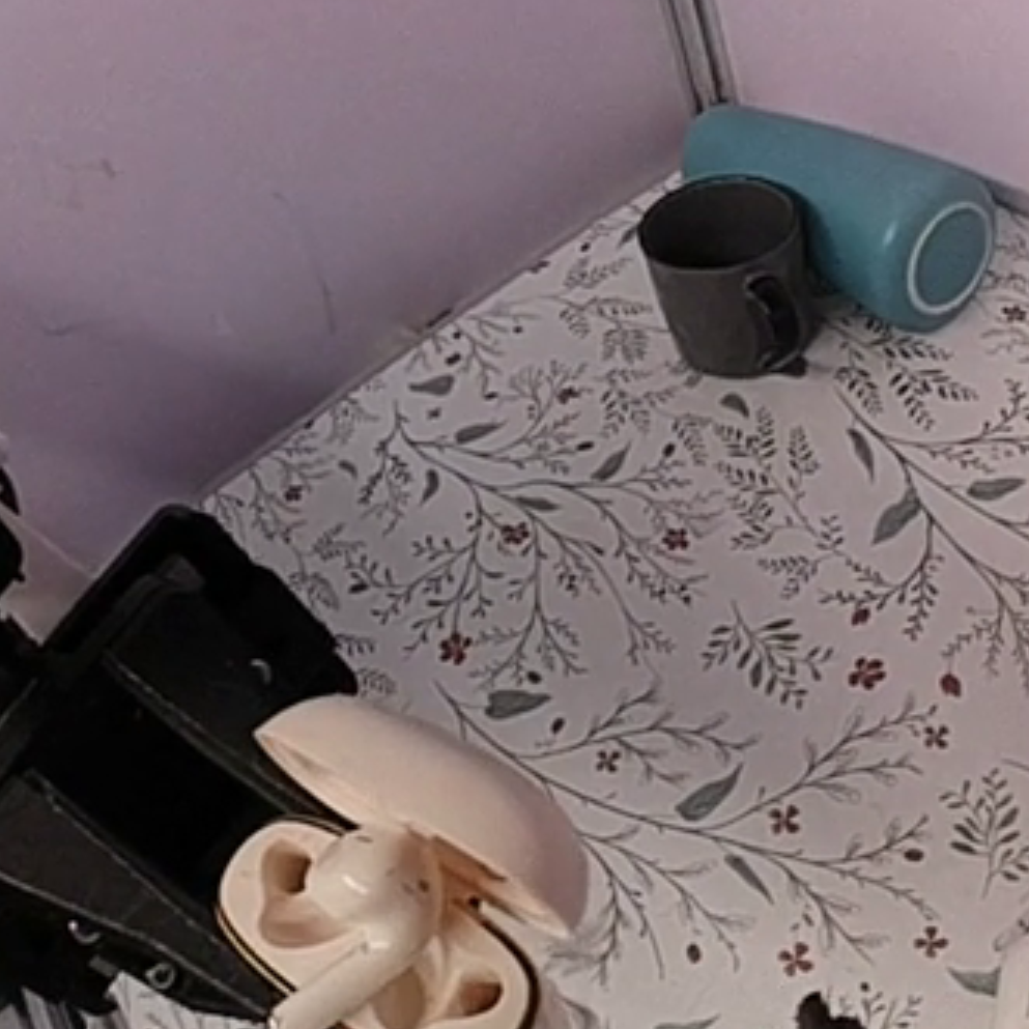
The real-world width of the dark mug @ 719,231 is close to 8.3cm.
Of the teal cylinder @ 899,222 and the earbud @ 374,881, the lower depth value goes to the earbud.
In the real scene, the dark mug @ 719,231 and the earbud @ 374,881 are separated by 53.2cm, point to point.
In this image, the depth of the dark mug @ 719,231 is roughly 59.0cm.
